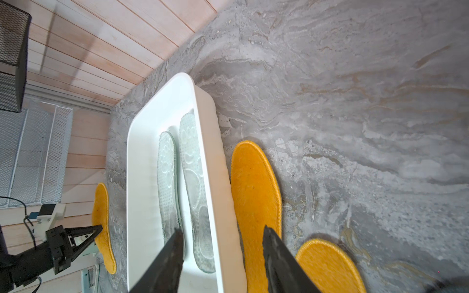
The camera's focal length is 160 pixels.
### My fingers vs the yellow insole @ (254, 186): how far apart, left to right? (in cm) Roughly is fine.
I'd say 4 cm to the right.

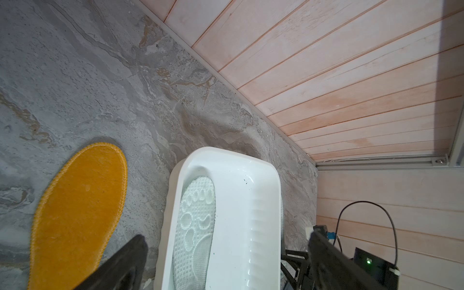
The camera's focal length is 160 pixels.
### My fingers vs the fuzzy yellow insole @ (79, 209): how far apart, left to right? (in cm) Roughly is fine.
I'd say 17 cm to the left.

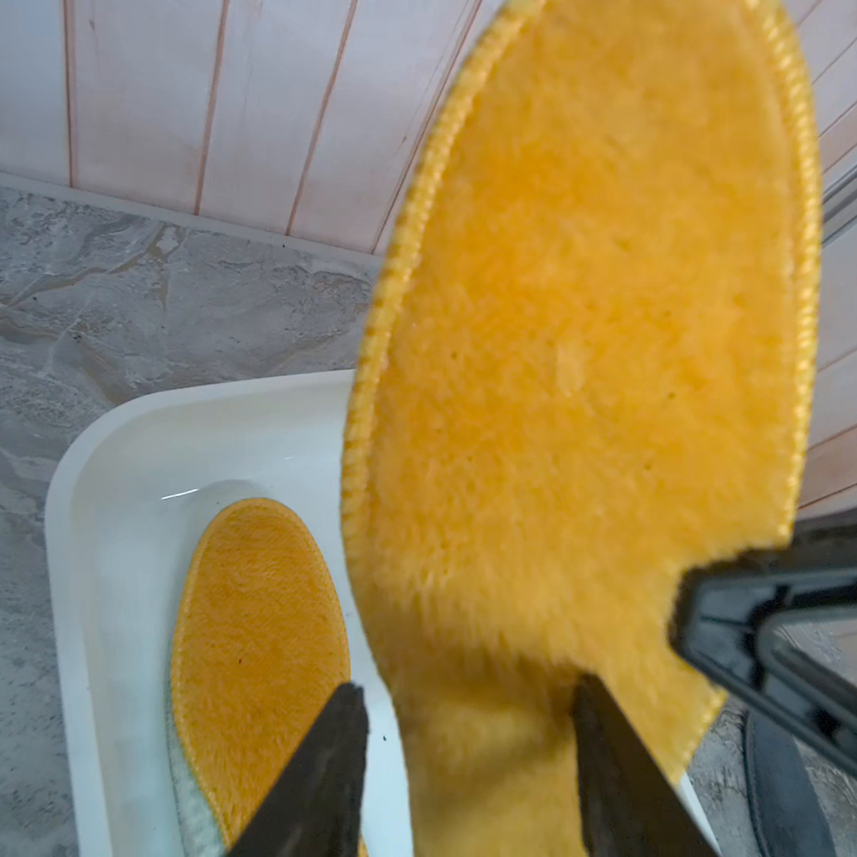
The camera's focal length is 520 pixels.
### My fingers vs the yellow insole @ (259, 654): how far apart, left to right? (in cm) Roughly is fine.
I'd say 10 cm to the left.

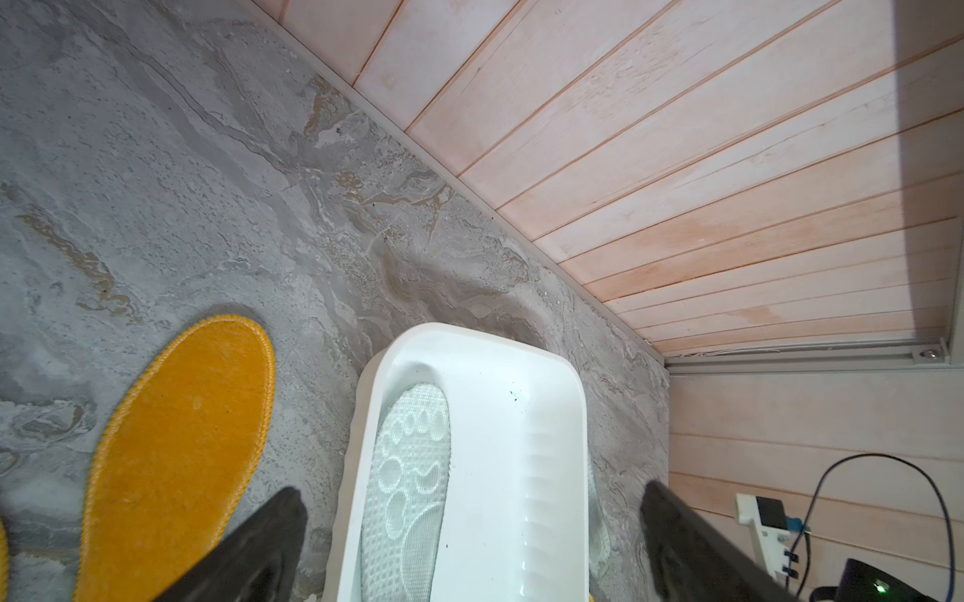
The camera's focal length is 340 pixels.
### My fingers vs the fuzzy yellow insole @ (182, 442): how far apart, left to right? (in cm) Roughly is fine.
I'd say 18 cm to the left.

